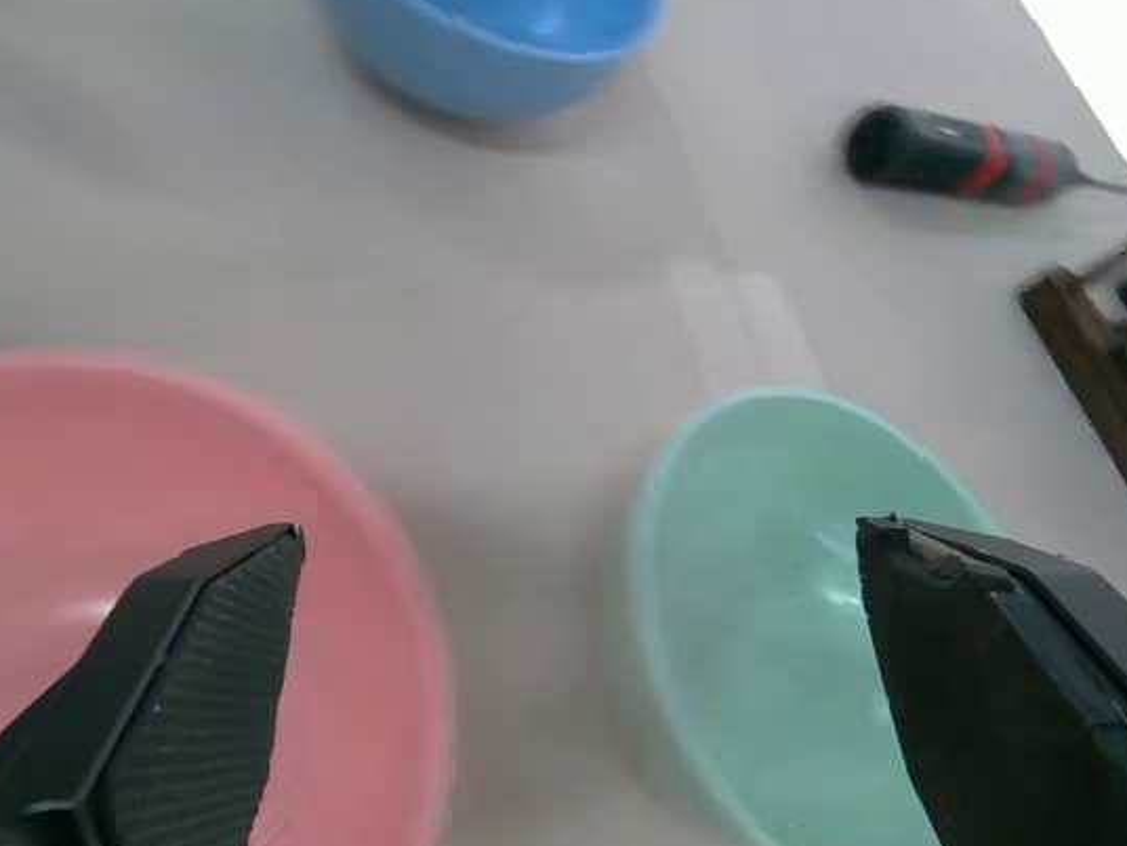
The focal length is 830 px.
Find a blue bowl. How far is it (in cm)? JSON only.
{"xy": [480, 34], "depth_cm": 23.1}
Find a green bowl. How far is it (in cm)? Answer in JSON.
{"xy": [755, 703], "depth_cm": 24.7}
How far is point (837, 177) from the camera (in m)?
0.38
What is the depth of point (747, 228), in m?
0.34
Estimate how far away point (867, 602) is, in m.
0.10
